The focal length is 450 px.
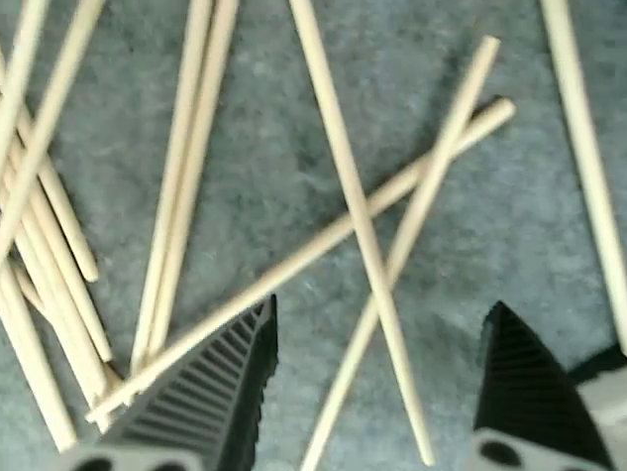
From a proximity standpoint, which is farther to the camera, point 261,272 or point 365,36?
point 261,272

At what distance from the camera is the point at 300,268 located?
161 millimetres

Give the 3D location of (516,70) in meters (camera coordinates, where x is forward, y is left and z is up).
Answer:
(0.135, -0.061, 0.049)

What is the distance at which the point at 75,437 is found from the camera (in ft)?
0.652

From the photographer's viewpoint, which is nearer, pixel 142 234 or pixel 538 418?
pixel 538 418

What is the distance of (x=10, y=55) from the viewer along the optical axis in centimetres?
14.9

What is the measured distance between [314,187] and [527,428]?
0.096 meters

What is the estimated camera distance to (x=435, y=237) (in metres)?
0.154

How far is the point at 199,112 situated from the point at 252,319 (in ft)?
0.234

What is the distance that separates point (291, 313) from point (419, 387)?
0.189ft

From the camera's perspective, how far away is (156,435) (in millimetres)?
81

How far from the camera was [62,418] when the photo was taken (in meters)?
0.193

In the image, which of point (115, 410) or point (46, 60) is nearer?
point (46, 60)

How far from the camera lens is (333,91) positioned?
5.51 inches

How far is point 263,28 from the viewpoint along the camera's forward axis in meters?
0.138

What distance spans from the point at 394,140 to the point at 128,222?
3.94 inches

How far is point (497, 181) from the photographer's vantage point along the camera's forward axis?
0.146m

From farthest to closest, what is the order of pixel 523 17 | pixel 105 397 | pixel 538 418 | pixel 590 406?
pixel 105 397 → pixel 590 406 → pixel 523 17 → pixel 538 418

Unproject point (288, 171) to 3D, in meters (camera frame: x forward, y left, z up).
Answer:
(0.152, 0.008, 0.022)

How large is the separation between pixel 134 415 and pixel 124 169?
0.098 m

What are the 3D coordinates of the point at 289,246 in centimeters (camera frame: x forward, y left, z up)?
(16.0, 0.9, -0.4)

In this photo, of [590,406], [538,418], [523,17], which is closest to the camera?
[538,418]
